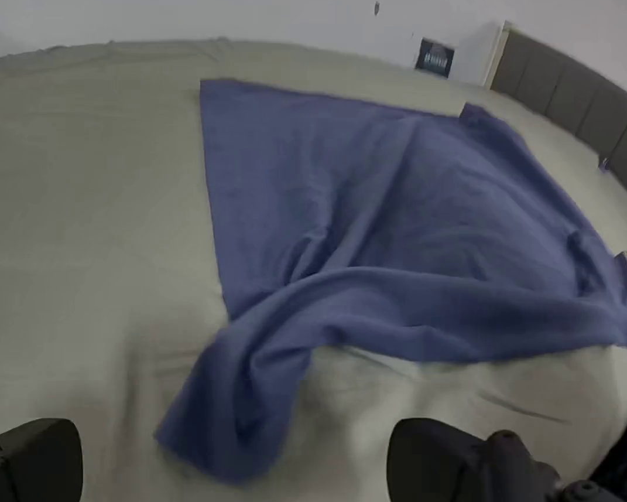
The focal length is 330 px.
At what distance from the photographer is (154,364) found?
14.6 cm

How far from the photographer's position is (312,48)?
3.106ft

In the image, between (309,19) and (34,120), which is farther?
(309,19)

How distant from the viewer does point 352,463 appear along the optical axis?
14.0 cm

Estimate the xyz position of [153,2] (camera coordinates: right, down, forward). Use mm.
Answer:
(-431, -776, 752)

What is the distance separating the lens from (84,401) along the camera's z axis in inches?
4.70

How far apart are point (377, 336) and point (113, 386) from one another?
0.142 meters

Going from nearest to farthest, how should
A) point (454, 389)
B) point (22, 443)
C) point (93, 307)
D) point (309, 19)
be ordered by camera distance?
point (22, 443) < point (93, 307) < point (454, 389) < point (309, 19)

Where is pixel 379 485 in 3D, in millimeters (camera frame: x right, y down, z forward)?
(38, 111, 135)

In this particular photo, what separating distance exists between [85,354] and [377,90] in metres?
0.664

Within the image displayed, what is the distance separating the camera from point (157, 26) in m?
0.807

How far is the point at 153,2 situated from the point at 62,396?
43.49 inches

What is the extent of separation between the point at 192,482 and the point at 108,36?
45.54 inches

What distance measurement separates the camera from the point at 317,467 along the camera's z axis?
0.442ft

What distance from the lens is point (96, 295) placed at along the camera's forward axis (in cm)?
16.2

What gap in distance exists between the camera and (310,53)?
0.844 meters

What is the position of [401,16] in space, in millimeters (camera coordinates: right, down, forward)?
(376, -857, 1037)

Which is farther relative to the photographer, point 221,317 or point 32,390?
point 221,317

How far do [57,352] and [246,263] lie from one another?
12.6cm

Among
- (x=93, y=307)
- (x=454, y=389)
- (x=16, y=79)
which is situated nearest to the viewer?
(x=93, y=307)

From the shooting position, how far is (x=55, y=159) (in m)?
0.243

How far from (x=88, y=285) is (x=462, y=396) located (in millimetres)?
237
